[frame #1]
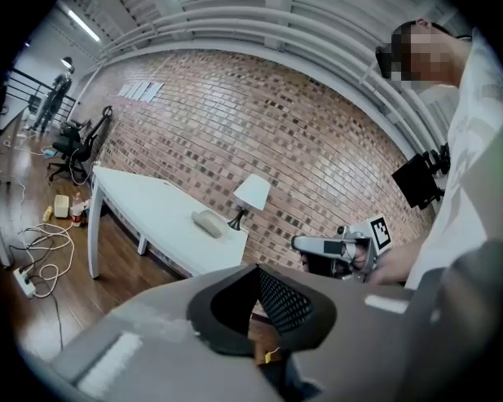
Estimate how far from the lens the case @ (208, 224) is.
About 51.7 centimetres
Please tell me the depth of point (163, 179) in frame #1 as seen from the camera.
About 91.0 centimetres
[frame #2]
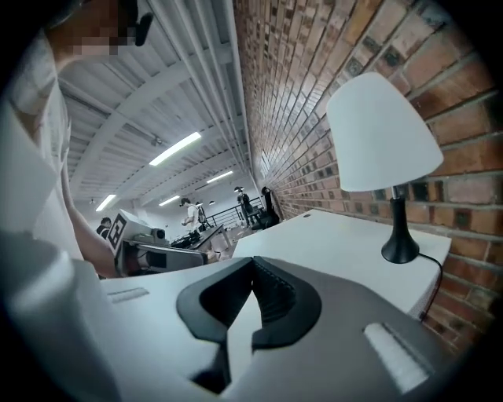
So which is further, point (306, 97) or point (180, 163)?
Point (180, 163)
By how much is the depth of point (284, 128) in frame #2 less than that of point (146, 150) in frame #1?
14.9 centimetres
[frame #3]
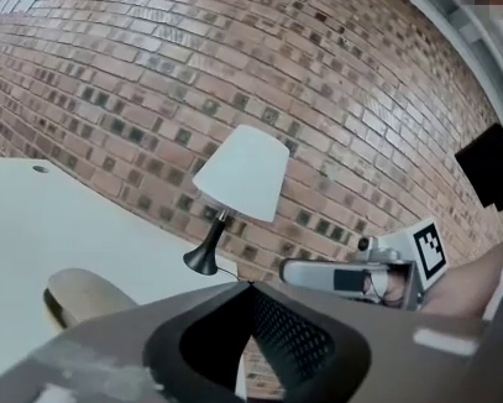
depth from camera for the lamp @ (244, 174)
About 38.1 centimetres
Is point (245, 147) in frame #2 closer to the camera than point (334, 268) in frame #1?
No
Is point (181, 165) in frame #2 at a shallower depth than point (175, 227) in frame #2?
Yes
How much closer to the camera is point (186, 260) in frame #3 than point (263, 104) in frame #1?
41.9 centimetres
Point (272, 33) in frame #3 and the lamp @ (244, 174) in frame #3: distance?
About 53.7 centimetres
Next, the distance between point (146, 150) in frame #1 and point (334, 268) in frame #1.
About 147.1 centimetres
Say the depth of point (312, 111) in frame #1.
About 86.6 centimetres
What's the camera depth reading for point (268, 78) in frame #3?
About 52.0 centimetres
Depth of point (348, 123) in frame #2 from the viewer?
About 16.0 centimetres
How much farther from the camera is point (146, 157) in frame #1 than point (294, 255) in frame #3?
29.0 centimetres
